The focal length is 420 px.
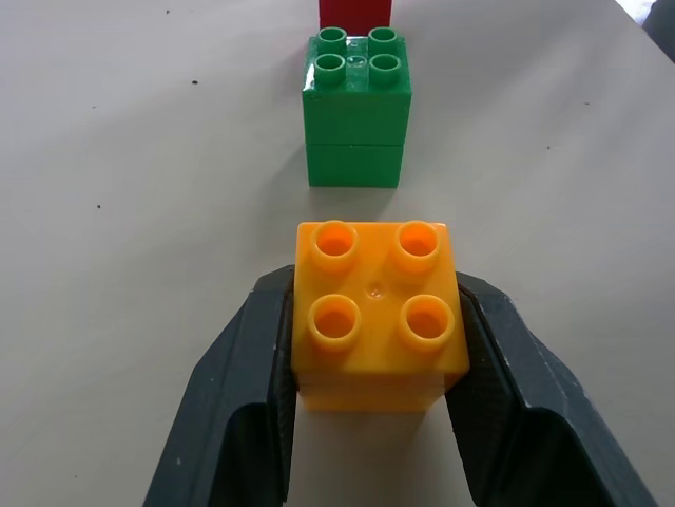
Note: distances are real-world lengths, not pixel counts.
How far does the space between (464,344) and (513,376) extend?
0.014m

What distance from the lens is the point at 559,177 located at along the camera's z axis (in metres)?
0.143

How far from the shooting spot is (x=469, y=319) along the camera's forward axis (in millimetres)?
75

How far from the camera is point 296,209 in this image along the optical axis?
0.470 feet

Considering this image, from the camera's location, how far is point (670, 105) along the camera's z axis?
0.534 ft

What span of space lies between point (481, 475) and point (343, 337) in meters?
0.034

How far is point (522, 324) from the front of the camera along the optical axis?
0.231 feet

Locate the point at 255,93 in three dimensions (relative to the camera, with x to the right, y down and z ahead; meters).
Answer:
(-0.036, -0.072, 0.184)

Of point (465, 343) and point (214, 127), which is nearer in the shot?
point (465, 343)

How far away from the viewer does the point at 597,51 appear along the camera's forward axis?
189 millimetres

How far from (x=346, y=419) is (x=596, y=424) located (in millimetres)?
50

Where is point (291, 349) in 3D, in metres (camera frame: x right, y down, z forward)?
(-0.008, 0.017, 0.074)

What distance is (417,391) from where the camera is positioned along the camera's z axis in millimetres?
83

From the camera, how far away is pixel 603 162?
0.148 meters

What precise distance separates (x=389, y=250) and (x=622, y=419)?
6.7 centimetres

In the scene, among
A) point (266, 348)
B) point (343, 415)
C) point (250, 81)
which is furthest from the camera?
point (250, 81)

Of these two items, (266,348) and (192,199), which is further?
(192,199)

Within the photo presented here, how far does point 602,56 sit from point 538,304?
0.471 feet

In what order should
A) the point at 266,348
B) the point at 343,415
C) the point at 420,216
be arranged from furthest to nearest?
the point at 420,216
the point at 343,415
the point at 266,348

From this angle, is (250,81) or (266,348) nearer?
(266,348)

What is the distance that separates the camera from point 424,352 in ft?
0.235

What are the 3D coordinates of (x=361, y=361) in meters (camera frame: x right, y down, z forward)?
(0.004, 0.019, 0.072)

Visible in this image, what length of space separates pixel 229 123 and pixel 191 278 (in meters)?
0.077
